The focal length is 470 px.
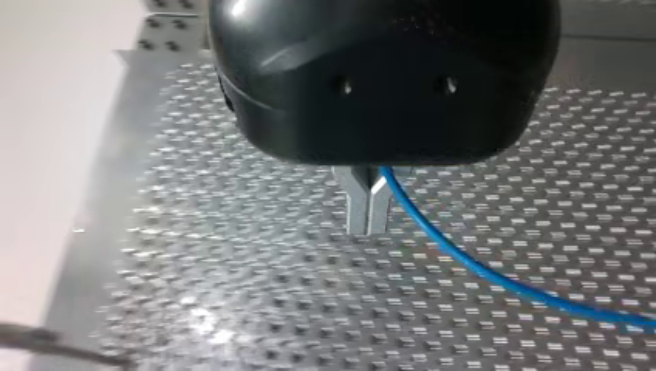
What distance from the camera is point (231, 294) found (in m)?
0.38

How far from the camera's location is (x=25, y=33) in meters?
0.52

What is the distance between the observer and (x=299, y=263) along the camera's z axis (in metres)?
0.39

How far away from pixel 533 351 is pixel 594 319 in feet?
0.18

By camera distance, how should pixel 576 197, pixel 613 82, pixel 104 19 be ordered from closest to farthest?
pixel 576 197 → pixel 613 82 → pixel 104 19

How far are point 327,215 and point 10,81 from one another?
0.37 meters

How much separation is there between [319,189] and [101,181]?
0.20 meters

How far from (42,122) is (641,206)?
0.56 metres

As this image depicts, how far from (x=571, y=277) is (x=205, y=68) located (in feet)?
1.28

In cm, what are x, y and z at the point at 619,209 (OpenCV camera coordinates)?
(23.9, 0.8, 39.3)

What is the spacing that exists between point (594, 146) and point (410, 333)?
0.24 metres

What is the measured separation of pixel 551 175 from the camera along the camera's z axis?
1.345ft

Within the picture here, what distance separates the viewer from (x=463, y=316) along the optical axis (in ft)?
1.20

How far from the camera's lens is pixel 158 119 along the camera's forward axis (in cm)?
46.0

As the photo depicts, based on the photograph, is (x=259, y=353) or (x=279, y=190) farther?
(x=279, y=190)

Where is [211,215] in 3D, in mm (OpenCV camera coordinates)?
(-107, 14, 414)

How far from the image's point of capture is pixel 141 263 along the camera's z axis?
15.73 inches

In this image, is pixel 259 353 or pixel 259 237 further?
pixel 259 237

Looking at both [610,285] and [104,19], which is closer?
[610,285]

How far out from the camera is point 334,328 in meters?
0.37

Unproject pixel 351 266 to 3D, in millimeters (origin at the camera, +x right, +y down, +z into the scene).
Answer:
(15, 55, 387)

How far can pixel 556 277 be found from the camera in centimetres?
37.3

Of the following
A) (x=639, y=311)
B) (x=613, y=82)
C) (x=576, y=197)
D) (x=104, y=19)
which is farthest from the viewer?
(x=104, y=19)
